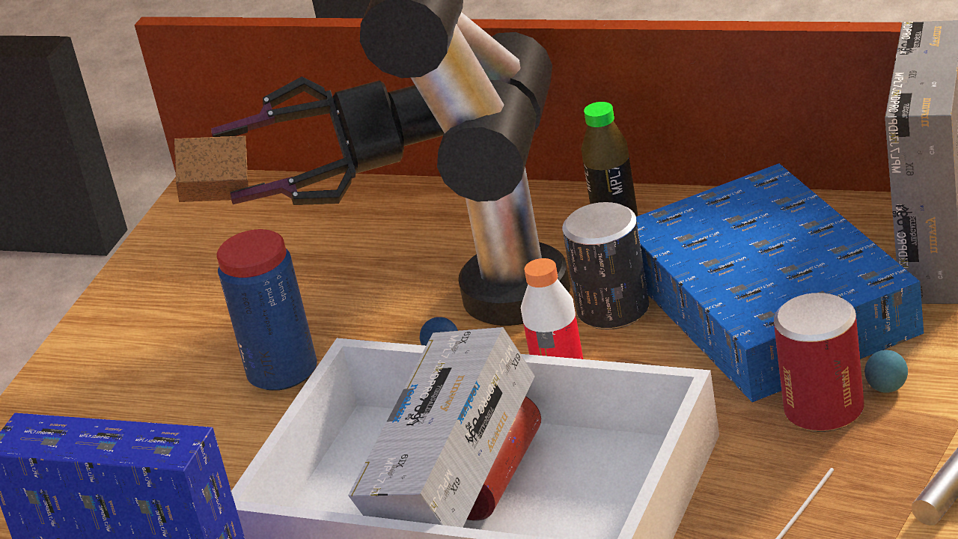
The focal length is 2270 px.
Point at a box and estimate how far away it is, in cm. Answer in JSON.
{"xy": [444, 429], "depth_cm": 197.7}
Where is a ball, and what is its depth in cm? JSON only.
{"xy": [886, 371], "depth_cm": 209.3}
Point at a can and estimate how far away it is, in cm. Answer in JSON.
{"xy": [819, 361], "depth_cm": 203.6}
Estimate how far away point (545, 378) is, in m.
2.127
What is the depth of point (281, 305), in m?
2.233
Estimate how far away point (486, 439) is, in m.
2.012
